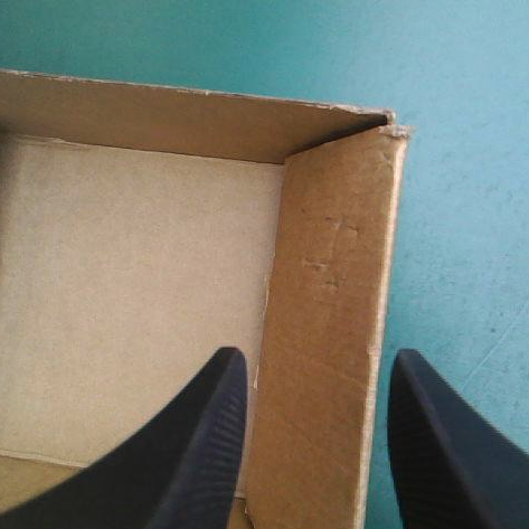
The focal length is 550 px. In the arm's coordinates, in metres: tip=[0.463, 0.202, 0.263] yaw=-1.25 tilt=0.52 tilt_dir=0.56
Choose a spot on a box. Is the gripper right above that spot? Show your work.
Box: pixel (153, 226)
Going straight down, the gripper lands at: (341, 363)
Offset right in the picture ≈ -0.110 m
Offset up in the picture ≈ 0.064 m
Picture right, in the arm's axes = (cos(yaw), sin(yaw)) = (cos(-1.25), sin(-1.25)) = (0.315, -0.949)
Picture up, in the arm's axes = (-sin(yaw), cos(yaw)) = (0.949, 0.315)
Move = offset right × picture right + offset up × picture up = -0.110 × (0.315, -0.949) + 0.064 × (0.949, 0.315) = (0.026, 0.125) m
New position = tip + move = (0.463, 0.202) + (0.026, 0.125) = (0.489, 0.327) m
Distance to move = √(0.026² + 0.125²) = 0.128 m
Lined up (within 0.02 m)? 0.128 ≥ 0.02, so no
